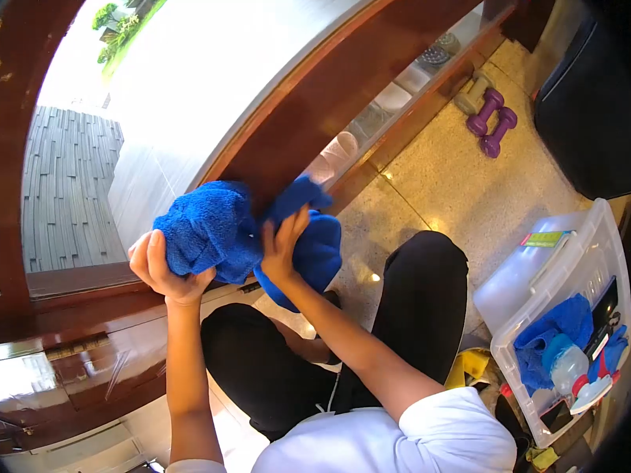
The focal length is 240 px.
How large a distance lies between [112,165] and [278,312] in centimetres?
229.4

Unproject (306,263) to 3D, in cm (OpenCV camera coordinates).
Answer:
(-1.7, 5.2, 45.4)

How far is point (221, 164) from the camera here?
0.699 feet

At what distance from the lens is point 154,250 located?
0.169 m

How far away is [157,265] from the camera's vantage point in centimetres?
17.2

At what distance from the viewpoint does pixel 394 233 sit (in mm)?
647

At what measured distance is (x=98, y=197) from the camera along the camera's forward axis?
1.372 m

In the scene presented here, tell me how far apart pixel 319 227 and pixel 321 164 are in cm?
35.5

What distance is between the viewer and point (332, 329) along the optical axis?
1.167ft

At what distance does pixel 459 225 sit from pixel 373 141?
0.338m

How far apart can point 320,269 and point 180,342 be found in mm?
280

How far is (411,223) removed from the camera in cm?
62.9

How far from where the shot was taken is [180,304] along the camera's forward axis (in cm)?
26.4

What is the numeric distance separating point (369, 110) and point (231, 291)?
26.30 inches

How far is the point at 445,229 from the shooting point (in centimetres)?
59.1

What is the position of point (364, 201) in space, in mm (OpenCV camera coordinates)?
(139, -98, 669)

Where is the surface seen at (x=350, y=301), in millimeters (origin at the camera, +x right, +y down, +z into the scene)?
(106, 192, 697)

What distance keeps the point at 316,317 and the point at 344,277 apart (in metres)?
0.341
